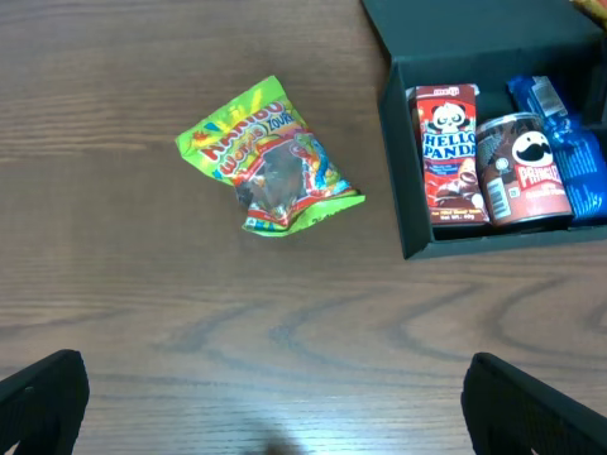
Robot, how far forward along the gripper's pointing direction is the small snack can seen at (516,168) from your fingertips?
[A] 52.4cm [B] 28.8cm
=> [B]
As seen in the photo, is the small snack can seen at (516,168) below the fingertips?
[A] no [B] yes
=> [A]
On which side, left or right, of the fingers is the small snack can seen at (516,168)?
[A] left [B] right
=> [B]
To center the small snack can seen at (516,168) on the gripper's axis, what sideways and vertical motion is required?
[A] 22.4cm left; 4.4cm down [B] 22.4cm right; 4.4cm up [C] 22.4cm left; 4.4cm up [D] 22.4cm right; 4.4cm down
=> [D]
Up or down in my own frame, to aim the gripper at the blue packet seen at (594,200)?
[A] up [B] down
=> [B]
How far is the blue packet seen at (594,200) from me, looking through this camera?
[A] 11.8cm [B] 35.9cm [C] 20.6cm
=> [B]
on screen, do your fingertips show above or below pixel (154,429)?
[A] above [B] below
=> [A]
